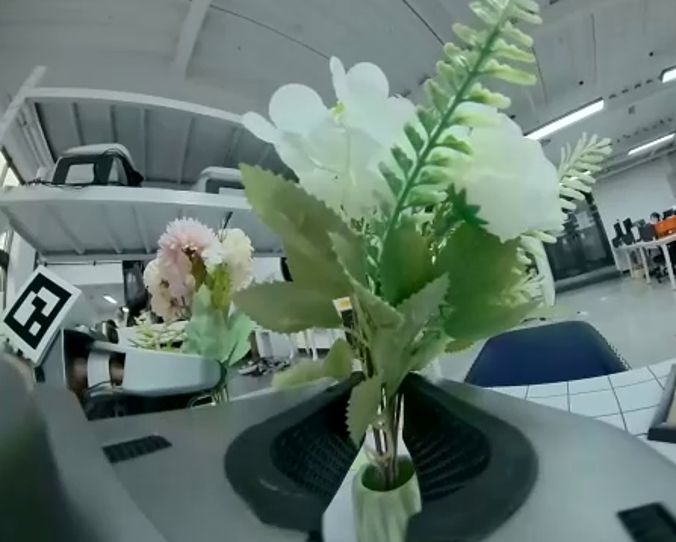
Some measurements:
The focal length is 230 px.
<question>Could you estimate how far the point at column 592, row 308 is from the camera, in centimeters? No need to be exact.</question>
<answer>Roughly 232 cm.</answer>
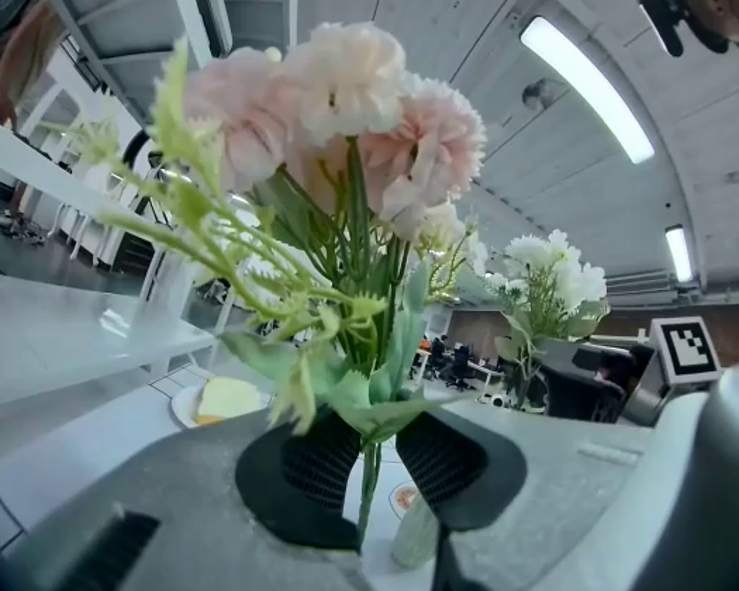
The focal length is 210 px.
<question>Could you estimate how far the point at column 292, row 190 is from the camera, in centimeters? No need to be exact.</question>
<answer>Roughly 9 cm.</answer>
